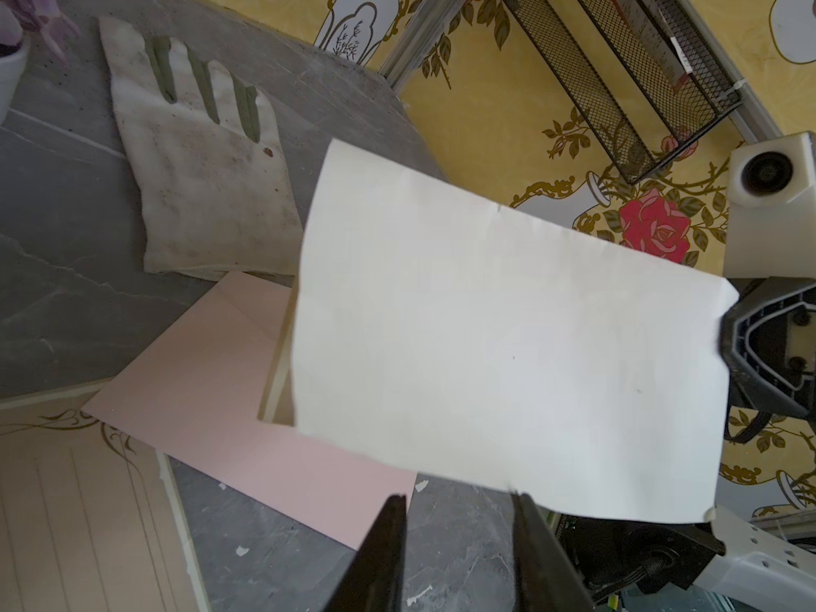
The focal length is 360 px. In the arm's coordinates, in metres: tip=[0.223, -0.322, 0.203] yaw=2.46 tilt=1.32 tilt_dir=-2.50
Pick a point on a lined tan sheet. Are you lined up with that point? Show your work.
Lined tan sheet: at (64, 556)
Where the gripper would land, going straight down: (213, 596)
Error right in the picture ≈ -0.069 m
Error up in the picture ≈ 0.009 m
Picture right, in the arm's axes = (cos(yaw), sin(yaw)) = (cos(2.46), sin(2.46)) = (-0.777, 0.630)
Picture up, in the arm's axes = (-sin(yaw), cos(yaw)) = (-0.630, -0.777)
Move = error right · picture right + error up · picture up = -0.069 · (-0.777, 0.630) + 0.009 · (-0.630, -0.777) = (0.048, -0.050) m
Target = tip + move = (0.223, -0.322) + (0.048, -0.050) = (0.271, -0.372) m
Distance to move = √(0.048² + (-0.050)²) = 0.069 m
Lined up (within 0.02 m)? 0.069 ≥ 0.02, so no
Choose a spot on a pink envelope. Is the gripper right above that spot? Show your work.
Pink envelope: at (182, 399)
Where the gripper would land, going straight down: (213, 596)
Error right in the picture ≈ -0.058 m
Error up in the picture ≈ 0.091 m
Picture right, in the arm's axes = (cos(yaw), sin(yaw)) = (cos(2.46), sin(2.46)) = (-0.777, 0.630)
Picture up, in the arm's axes = (-sin(yaw), cos(yaw)) = (-0.630, -0.777)
Move = error right · picture right + error up · picture up = -0.058 · (-0.777, 0.630) + 0.091 · (-0.630, -0.777) = (-0.012, -0.107) m
Target = tip + move = (0.223, -0.322) + (-0.012, -0.107) = (0.211, -0.429) m
Distance to move = √((-0.012)² + (-0.107)²) = 0.108 m
Lined up (within 0.02 m)? 0.108 ≥ 0.02, so no
